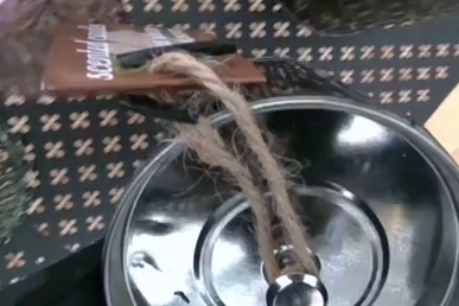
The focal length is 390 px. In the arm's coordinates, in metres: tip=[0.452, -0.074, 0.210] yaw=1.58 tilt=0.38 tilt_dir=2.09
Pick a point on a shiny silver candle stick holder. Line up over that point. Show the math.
Shiny silver candle stick holder: at (297, 300)
Spot straight below the gripper: (286, 241)
Offset right in the picture ≈ -0.013 m, after correcting for the viewing angle (in raw pixels, the point is right of the landing spot)
Offset up in the picture ≈ 0.001 m
Picture right, in the arm's axes = (cos(yaw), sin(yaw)) = (cos(1.58), sin(1.58)) = (-0.009, 1.000)
Picture up, in the arm's axes = (-sin(yaw), cos(yaw)) = (-1.000, -0.009)
Move = offset right · picture right + offset up · picture up = -0.013 · (-0.009, 1.000) + 0.001 · (-1.000, -0.009) = (-0.001, -0.013) m
Goal = tip + move = (0.452, -0.074) + (-0.001, -0.013) = (0.451, -0.087) m
Length of the move = √((-0.001)² + (-0.013)²) = 0.013 m
Lined up before moving (within 0.02 m)? 0.013 < 0.02, so yes
